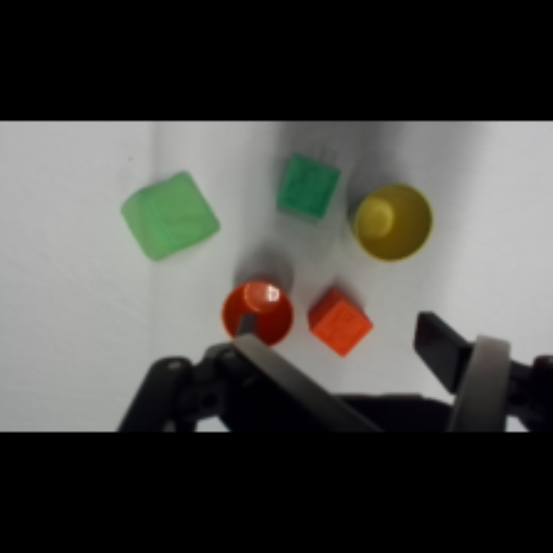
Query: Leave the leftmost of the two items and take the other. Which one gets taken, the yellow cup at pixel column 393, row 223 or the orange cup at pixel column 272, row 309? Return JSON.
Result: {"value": "the yellow cup"}
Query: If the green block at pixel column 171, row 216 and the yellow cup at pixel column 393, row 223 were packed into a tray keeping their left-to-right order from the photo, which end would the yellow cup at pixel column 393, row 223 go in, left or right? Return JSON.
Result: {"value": "right"}
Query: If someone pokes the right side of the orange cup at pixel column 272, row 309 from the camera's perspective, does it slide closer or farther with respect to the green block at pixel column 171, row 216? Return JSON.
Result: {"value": "closer"}
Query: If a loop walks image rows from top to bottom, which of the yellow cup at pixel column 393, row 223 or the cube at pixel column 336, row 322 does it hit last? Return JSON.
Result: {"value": "the cube"}
